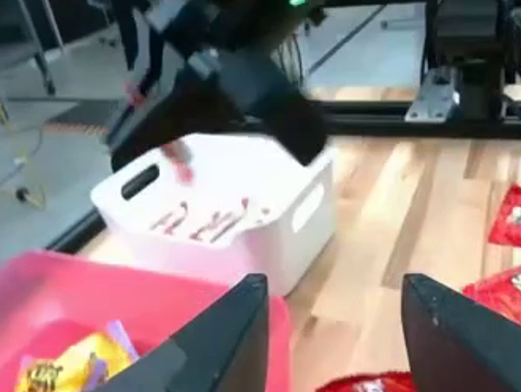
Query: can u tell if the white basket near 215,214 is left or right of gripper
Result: left
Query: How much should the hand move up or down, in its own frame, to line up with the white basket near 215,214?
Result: down by 136 millimeters
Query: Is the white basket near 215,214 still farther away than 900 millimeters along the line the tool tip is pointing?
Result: no
